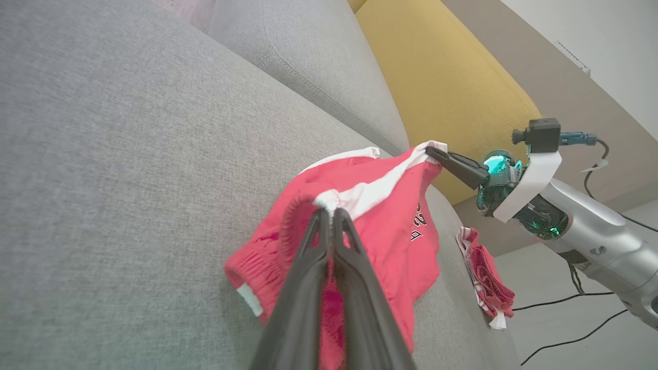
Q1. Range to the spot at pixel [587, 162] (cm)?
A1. From the viewpoint of this photo, the spot at pixel [587, 162] is 73.8 centimeters away.

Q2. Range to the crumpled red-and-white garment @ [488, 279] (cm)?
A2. From the viewpoint of this photo, the crumpled red-and-white garment @ [488, 279] is 43.2 centimeters away.

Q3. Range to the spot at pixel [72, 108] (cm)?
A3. From the viewpoint of this photo, the spot at pixel [72, 108] is 12.4 centimeters away.

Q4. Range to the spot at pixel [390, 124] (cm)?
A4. From the viewpoint of this photo, the spot at pixel [390, 124] is 67.9 centimeters away.

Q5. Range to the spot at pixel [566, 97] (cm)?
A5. From the viewpoint of this photo, the spot at pixel [566, 97] is 81.7 centimeters away.

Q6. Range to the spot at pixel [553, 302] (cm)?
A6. From the viewpoint of this photo, the spot at pixel [553, 302] is 87.0 centimeters away.

